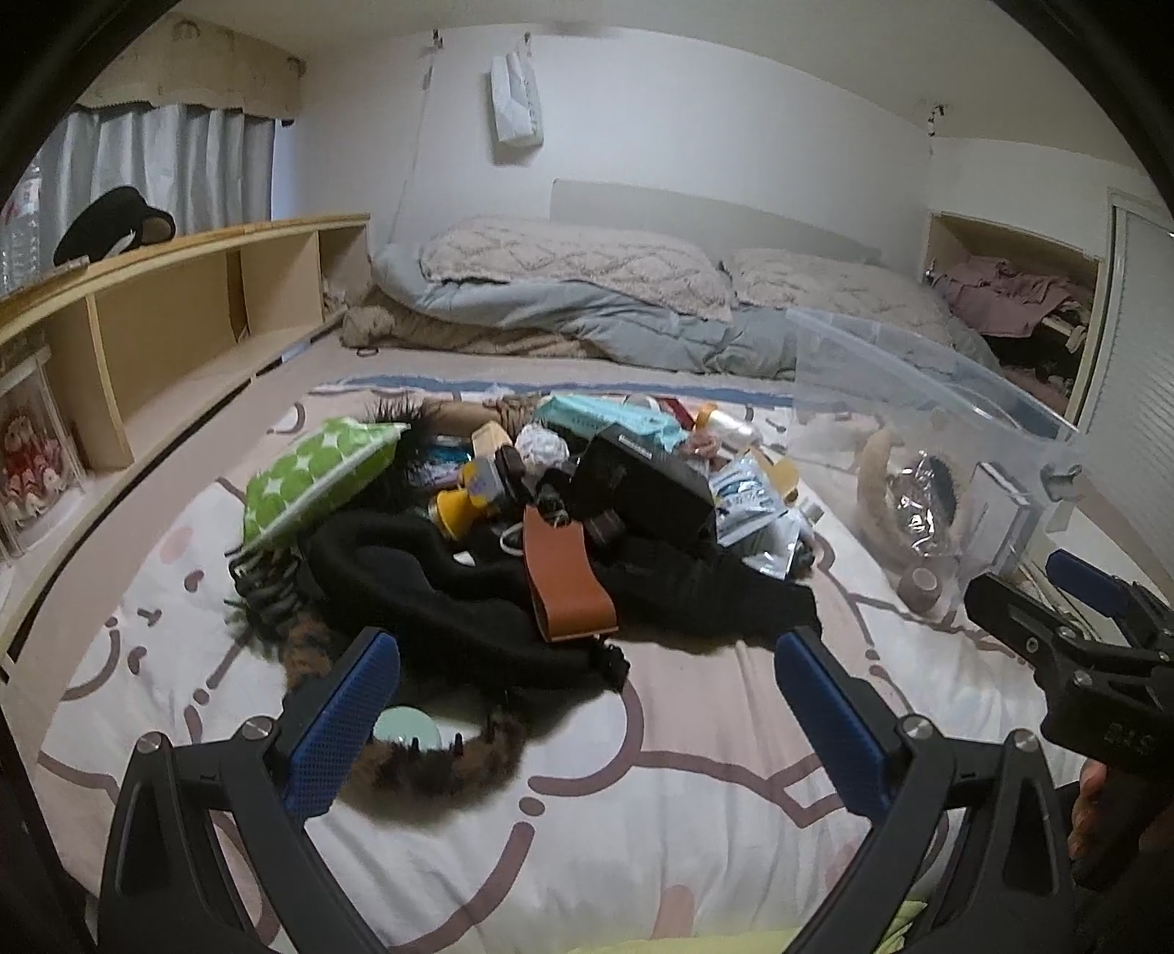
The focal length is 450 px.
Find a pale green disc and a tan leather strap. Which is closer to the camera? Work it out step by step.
Pale green disc: at (406, 726), depth ≈ 22.2 cm
Tan leather strap: at (565, 579), depth ≈ 27.1 cm
Depths: 22.2 < 27.1
Answer: pale green disc
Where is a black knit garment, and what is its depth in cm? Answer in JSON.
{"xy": [439, 595], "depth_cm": 25.7}
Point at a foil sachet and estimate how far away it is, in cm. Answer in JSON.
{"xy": [748, 500], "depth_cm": 36.4}
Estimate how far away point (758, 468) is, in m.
0.388
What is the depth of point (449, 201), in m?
1.072
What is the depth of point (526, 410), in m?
0.438
